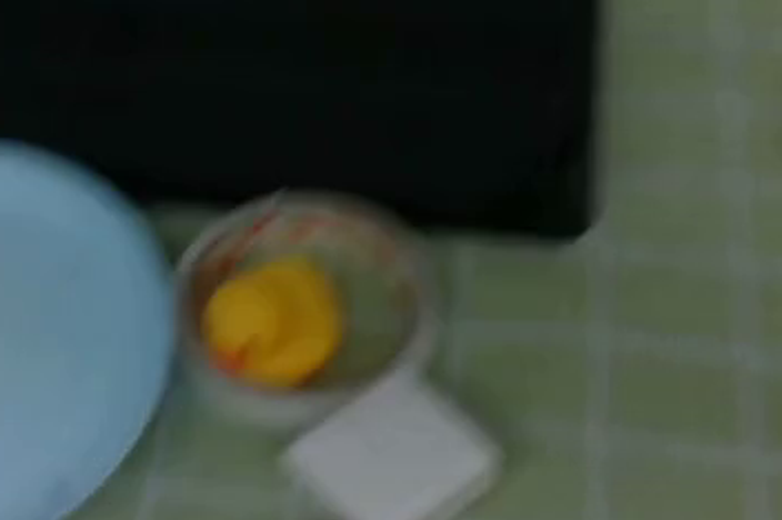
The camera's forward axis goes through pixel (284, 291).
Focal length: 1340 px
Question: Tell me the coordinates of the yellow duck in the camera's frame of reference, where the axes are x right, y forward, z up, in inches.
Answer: (-0.1, 17.4, -0.4)

